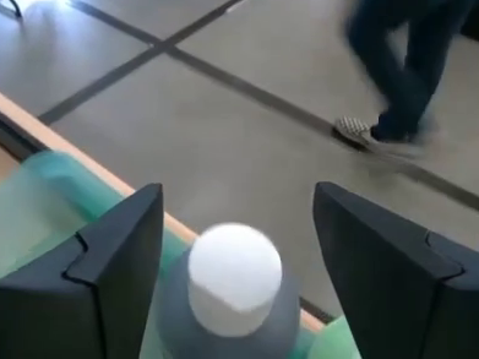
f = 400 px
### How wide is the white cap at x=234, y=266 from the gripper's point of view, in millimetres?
I'd estimate 25 mm.

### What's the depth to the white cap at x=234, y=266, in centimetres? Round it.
Approximately 11 cm.

